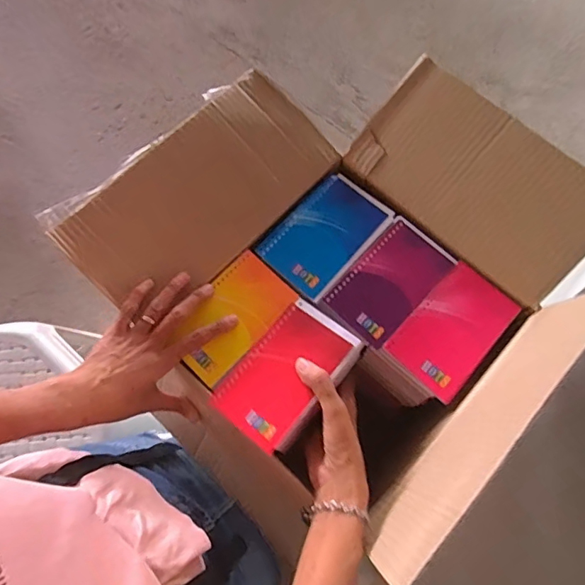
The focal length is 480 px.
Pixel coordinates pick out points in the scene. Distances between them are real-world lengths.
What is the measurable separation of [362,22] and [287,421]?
153.0 cm

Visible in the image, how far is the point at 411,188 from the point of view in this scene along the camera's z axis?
1.761 ft

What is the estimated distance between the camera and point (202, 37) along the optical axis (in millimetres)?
1658

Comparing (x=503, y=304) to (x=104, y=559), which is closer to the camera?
(x=104, y=559)

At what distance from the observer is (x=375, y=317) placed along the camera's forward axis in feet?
1.67

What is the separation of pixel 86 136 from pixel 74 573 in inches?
58.87

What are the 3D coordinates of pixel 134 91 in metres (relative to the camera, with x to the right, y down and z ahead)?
(-0.500, -0.639, 1.525)

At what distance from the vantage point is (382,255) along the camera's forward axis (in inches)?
20.71

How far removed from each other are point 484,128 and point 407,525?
0.39m

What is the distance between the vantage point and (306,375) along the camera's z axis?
0.46 m

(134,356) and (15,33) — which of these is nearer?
(134,356)

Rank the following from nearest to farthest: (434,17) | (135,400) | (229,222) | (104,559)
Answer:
(104,559)
(135,400)
(229,222)
(434,17)

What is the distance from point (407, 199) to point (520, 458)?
30.5cm

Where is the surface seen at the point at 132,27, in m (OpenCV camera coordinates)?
(-0.530, -0.875, 1.590)

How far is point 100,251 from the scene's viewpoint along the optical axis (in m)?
0.49

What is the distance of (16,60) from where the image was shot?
1.62 meters

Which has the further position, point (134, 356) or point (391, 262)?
point (391, 262)

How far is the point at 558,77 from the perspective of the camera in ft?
4.98

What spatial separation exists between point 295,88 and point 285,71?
0.08 m

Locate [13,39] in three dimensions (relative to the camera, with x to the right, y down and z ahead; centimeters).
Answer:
(-95.4, -86.7, 164.7)

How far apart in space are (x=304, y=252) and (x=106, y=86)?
1.31m

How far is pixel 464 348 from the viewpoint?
1.635 feet

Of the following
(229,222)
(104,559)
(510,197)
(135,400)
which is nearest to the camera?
(104,559)
